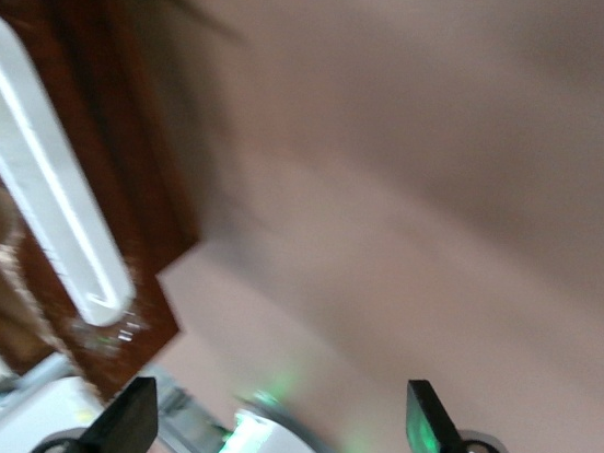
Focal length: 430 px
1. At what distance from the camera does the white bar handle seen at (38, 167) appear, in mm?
249 millimeters
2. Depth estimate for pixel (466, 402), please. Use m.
0.395 meters
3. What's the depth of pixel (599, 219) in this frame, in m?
0.234 meters
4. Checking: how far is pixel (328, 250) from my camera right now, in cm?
38.4 centimeters
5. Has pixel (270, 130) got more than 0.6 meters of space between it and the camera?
no
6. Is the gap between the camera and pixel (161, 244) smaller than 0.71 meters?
yes
